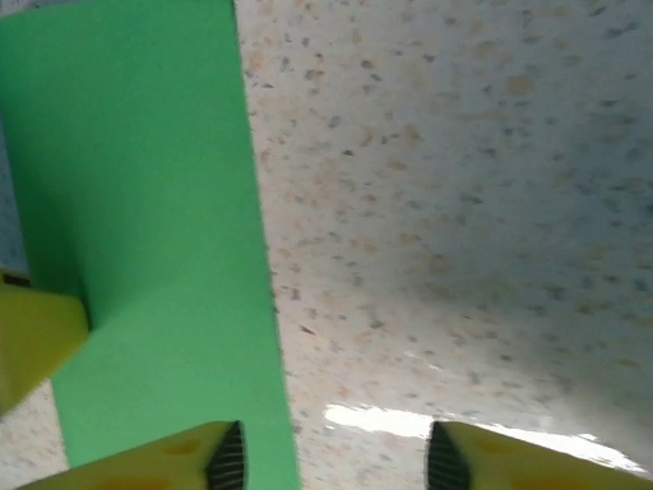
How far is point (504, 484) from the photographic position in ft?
0.216

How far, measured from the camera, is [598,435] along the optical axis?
10.1 cm

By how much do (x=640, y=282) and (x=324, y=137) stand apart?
75 mm

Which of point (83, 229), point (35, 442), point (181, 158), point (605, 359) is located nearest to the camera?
point (605, 359)

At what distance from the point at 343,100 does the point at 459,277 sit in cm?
5.0

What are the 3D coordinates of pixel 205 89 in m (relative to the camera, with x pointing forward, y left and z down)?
(0.140, 0.034, -0.043)

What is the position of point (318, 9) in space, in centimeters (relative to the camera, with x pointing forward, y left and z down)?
(11.9, 0.2, -5.6)

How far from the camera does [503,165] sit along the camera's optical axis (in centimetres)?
10.3

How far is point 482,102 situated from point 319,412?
90 mm

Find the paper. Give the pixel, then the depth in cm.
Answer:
(137,179), 15.9 cm

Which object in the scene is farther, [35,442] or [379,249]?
[35,442]

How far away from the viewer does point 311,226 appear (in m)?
0.129

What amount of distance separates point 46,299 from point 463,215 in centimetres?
12.2

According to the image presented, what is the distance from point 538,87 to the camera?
98mm

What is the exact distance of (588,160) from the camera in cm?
9.5

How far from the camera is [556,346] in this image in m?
0.103

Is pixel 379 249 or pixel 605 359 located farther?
pixel 379 249

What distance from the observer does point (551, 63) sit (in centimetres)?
9.6
